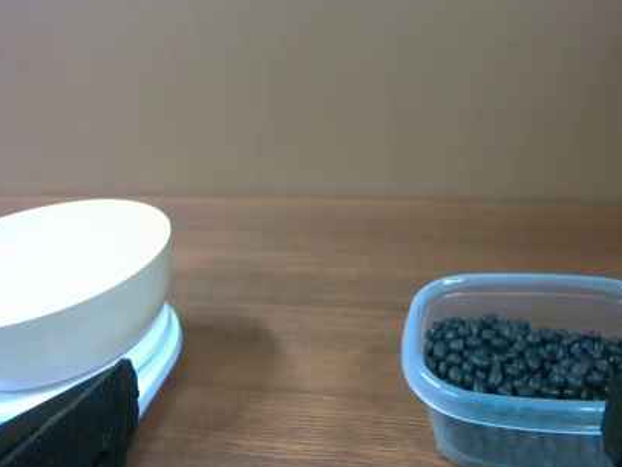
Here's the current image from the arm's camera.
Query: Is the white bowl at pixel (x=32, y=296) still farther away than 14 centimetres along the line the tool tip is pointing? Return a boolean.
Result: True
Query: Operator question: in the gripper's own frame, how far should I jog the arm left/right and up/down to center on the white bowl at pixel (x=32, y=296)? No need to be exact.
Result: Left by 26 centimetres, then down by 14 centimetres.
